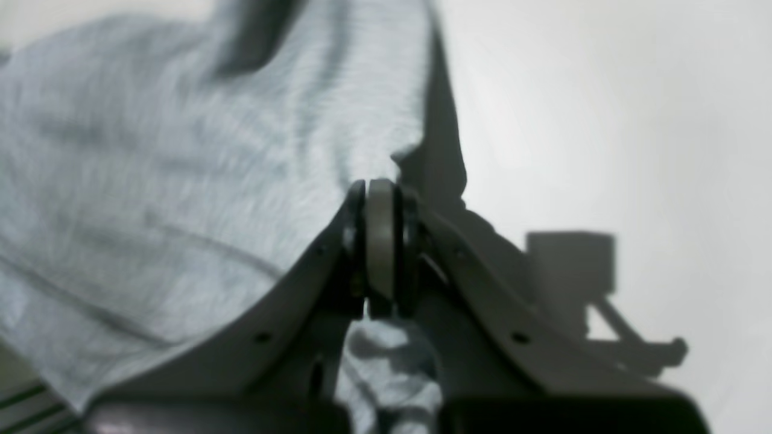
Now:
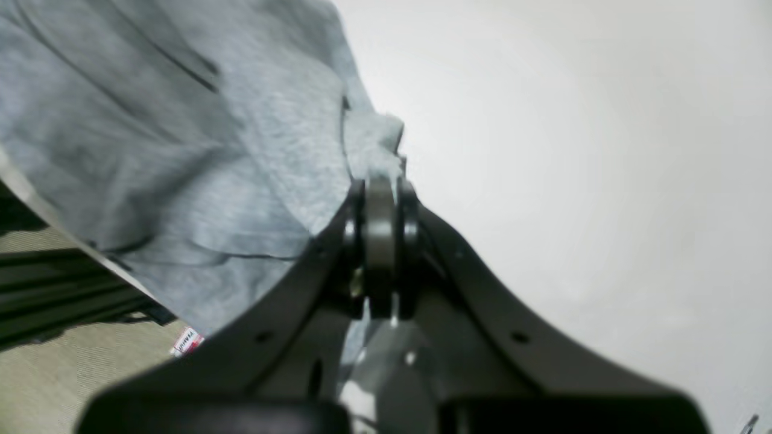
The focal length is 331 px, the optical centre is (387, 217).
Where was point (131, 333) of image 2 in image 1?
hidden
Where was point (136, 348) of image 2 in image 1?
hidden
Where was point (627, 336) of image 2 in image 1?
out of view
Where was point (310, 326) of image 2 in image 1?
on the gripper
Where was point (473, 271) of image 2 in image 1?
on the gripper
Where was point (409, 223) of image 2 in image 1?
on the gripper
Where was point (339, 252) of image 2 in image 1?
on the gripper
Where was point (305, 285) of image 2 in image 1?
on the gripper
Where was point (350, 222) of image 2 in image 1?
on the gripper
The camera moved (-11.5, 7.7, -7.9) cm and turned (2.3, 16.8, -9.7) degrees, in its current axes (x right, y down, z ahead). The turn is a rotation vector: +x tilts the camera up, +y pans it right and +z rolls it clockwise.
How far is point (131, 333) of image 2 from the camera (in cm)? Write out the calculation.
Match in image 1: hidden, so can't triangulate
Estimated depth ≈ 84.0 cm
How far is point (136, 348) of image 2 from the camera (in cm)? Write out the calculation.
Match in image 1: hidden, so can't triangulate
Estimated depth ≈ 83.9 cm
